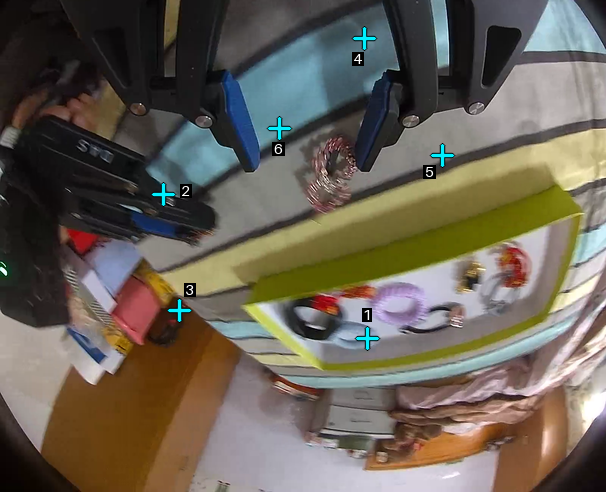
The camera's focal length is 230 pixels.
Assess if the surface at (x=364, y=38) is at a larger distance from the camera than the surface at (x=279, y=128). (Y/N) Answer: N
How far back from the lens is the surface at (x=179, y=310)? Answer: Looks like 87.5 centimeters.
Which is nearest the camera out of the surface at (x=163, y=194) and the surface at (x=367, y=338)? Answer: The closer one is the surface at (x=163, y=194).
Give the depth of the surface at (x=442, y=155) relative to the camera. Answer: The camera is 11.3 centimeters from the surface at (x=442, y=155).
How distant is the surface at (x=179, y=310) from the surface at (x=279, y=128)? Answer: Around 101.8 centimeters.
